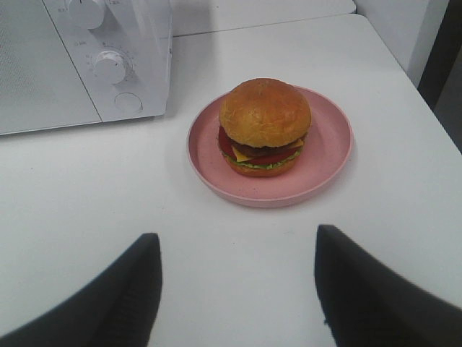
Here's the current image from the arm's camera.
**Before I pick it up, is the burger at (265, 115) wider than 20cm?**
no

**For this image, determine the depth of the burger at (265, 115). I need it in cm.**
The camera is 37.9cm from the burger at (265, 115).

